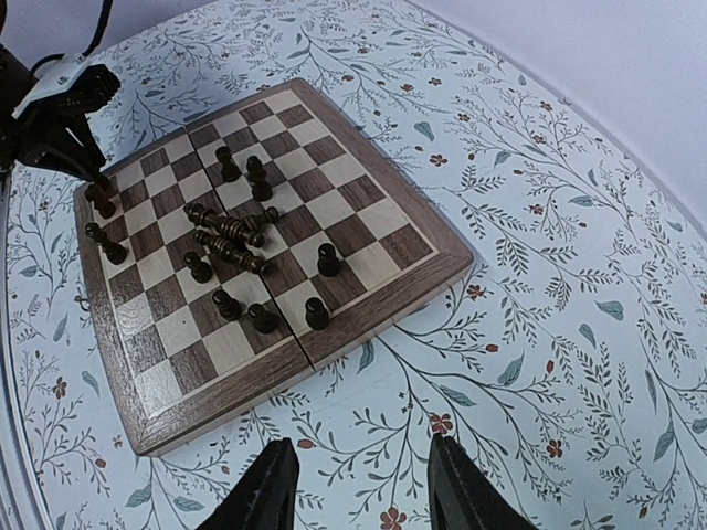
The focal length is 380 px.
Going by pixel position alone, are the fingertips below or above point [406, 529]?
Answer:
Above.
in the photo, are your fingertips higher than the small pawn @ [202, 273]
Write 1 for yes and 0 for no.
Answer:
0.
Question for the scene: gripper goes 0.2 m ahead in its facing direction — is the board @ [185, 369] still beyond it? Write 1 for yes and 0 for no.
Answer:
0
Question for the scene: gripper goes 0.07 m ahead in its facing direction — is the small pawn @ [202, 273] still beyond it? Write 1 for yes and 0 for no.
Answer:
1
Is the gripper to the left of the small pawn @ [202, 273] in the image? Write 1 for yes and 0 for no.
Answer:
0
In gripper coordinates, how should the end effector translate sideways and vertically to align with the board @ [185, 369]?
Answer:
118 mm to the left, then 79 mm down.
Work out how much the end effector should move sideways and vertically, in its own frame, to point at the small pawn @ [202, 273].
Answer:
113 mm to the left, then 31 mm down.
